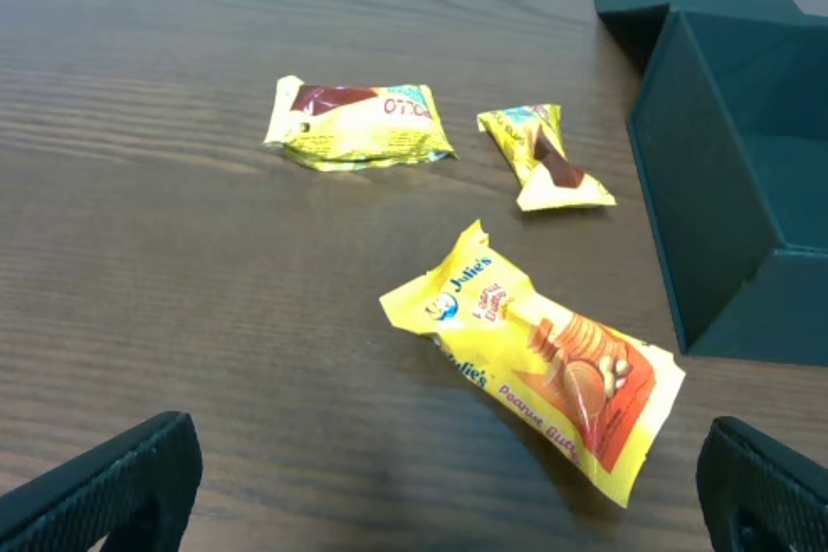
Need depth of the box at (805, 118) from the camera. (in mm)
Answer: 355 millimeters
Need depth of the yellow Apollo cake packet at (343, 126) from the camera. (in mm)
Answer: 299 millimeters
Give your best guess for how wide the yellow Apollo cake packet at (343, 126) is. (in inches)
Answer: 1.8 inches
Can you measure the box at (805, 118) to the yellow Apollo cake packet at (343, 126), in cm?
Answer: 29.8 centimeters
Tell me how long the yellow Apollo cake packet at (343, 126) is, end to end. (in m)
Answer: 0.095 meters
